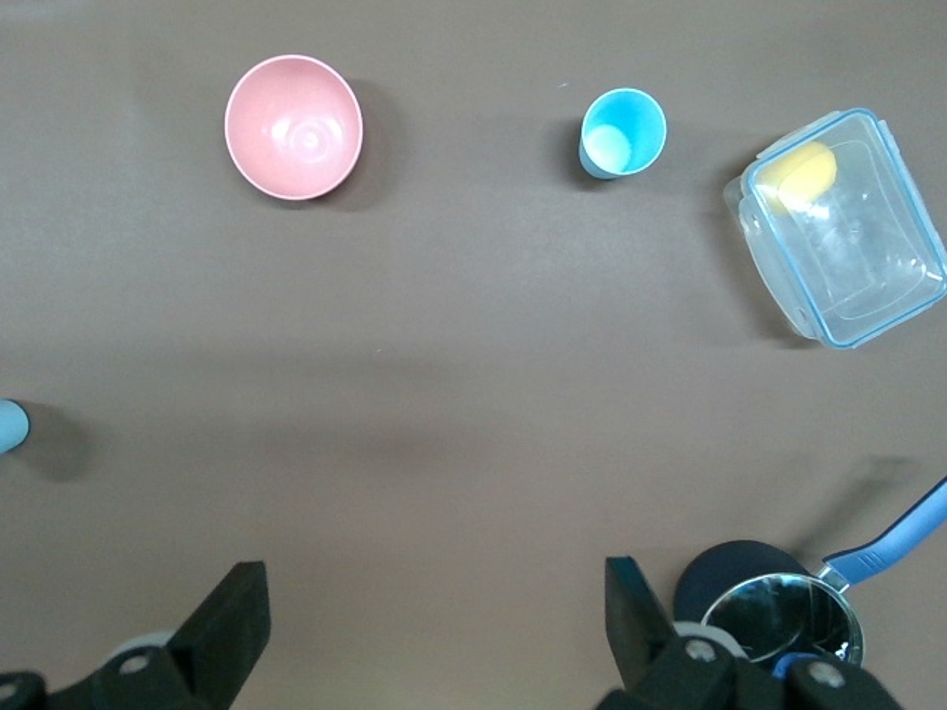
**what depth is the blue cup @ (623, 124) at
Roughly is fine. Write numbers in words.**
five hundred seventy-one millimetres

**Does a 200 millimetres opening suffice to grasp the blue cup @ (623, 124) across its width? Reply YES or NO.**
YES

